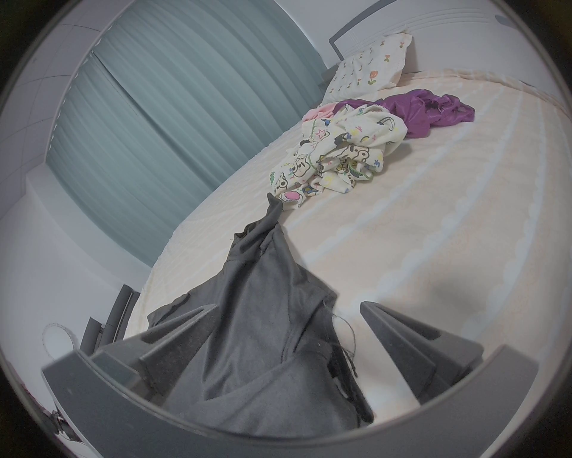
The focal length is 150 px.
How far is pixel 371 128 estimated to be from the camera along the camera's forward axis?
0.171m

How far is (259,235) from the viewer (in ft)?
0.813

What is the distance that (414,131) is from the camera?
0.188 meters

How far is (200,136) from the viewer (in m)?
1.175

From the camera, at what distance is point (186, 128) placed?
3.616 feet

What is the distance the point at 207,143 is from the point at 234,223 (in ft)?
4.182

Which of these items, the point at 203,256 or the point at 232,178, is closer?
the point at 203,256

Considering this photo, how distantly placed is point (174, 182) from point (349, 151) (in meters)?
1.740

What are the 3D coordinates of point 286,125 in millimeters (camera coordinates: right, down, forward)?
(10, -973, 1285)

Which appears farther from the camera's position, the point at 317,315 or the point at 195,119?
the point at 195,119

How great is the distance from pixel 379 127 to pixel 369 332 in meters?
0.241

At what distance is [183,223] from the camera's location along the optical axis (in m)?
1.206

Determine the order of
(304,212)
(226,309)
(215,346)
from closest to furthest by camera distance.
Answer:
1. (215,346)
2. (226,309)
3. (304,212)

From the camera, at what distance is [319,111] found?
1.027 ft

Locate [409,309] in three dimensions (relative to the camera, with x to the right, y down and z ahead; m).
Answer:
(0.098, 0.062, 0.093)

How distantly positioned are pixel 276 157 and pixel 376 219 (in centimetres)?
56.4

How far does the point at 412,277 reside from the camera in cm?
10.6

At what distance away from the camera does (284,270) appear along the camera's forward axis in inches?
6.97

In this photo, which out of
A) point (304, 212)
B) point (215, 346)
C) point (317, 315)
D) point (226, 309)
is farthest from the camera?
point (304, 212)

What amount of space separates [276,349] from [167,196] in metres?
1.883

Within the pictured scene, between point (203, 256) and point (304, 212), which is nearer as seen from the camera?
point (304, 212)

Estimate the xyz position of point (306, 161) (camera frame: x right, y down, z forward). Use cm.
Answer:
(3.4, -10.8, 23.3)

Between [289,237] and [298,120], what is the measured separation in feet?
4.836
